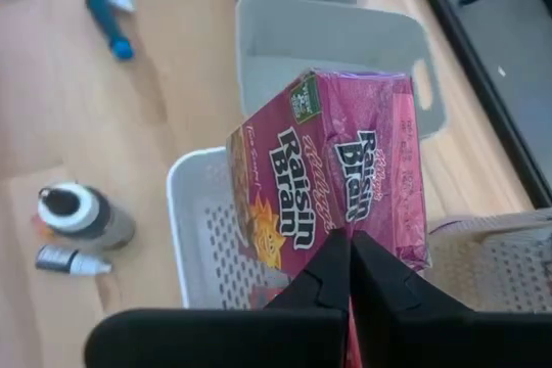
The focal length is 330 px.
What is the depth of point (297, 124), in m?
0.12
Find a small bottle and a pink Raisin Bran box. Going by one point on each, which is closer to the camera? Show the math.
Small bottle: pixel (77, 213), depth: about 19.9 cm
Pink Raisin Bran box: pixel (322, 149), depth: about 11.1 cm
Comparison: 11.1 < 19.9
Closer to the camera: pink Raisin Bran box
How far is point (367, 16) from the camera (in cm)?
34.2
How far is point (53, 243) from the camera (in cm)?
26.7
